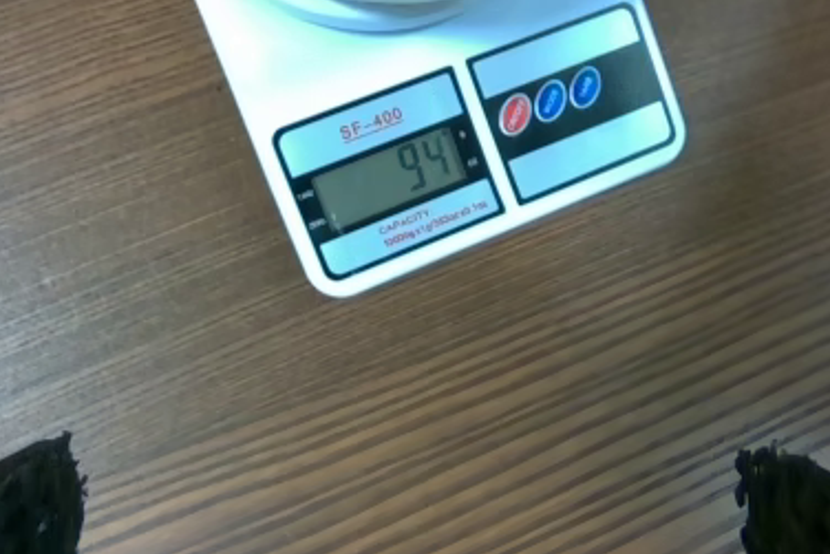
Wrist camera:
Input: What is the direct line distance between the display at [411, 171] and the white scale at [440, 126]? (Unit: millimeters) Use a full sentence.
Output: The vector from the display at [411, 171] to the white scale at [440, 126] has a length of 19 mm.
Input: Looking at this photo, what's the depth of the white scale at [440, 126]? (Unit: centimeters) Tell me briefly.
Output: The depth of the white scale at [440, 126] is 25.2 cm.
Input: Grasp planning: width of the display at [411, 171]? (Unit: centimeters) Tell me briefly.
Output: The breadth of the display at [411, 171] is about 1.9 cm.
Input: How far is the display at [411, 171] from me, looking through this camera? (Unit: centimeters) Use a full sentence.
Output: Seen from the camera, the display at [411, 171] lies at a depth of 25.1 cm.
